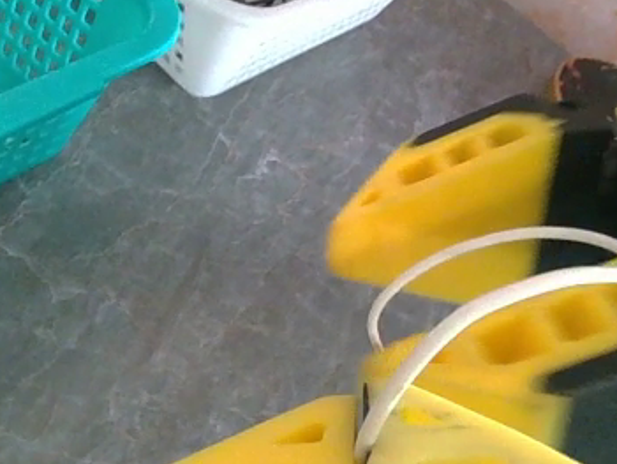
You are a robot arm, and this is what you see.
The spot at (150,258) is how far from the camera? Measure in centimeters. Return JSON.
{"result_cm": 36.0}
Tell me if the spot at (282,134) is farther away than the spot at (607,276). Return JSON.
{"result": true}
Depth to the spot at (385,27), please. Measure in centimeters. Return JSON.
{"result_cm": 54.1}
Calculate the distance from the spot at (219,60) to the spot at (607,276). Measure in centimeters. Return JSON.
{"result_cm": 29.5}
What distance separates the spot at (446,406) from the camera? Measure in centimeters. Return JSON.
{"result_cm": 8.4}
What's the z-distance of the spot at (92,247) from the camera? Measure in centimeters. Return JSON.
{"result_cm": 35.2}
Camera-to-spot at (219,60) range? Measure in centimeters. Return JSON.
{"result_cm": 37.8}
